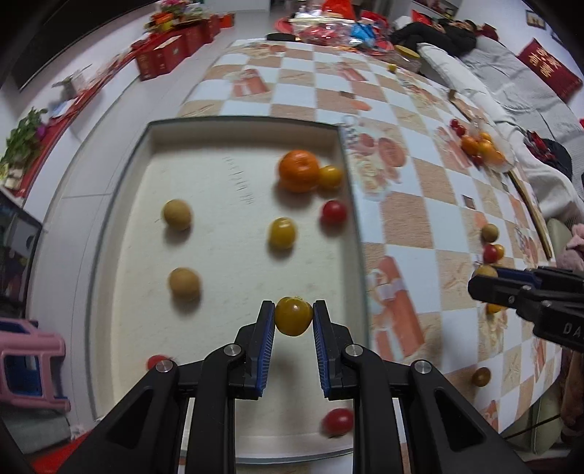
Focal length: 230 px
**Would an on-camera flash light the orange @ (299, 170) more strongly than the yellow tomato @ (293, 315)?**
no

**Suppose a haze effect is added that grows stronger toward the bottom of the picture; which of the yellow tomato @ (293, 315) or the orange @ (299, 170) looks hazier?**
the yellow tomato

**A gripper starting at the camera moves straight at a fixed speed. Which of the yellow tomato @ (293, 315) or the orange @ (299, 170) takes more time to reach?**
the orange

